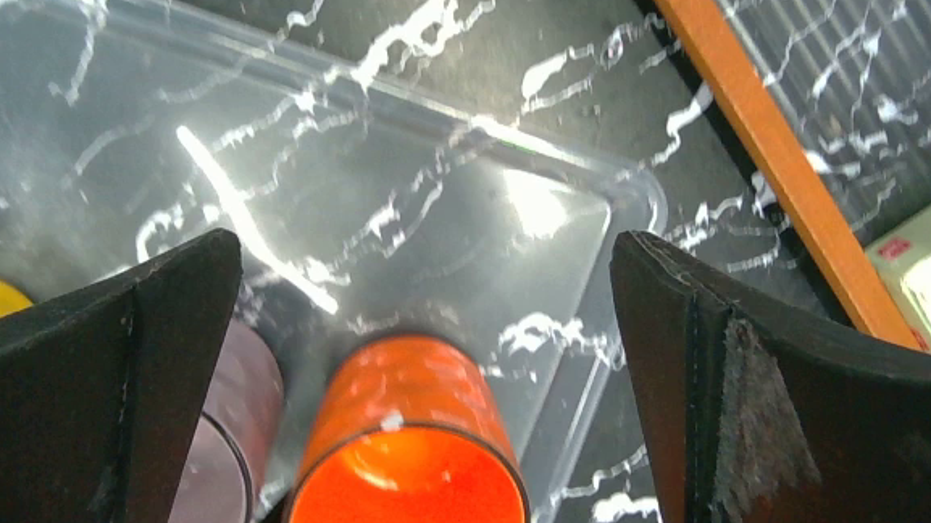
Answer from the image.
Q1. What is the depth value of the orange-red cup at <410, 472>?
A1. The depth is 28.9 centimeters.

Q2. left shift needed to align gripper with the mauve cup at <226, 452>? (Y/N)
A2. Y.

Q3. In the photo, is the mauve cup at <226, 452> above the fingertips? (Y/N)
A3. N.

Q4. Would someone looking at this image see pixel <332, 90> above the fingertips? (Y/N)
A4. Y.

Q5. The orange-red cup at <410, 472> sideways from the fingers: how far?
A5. Probably 1.4 centimeters to the left.

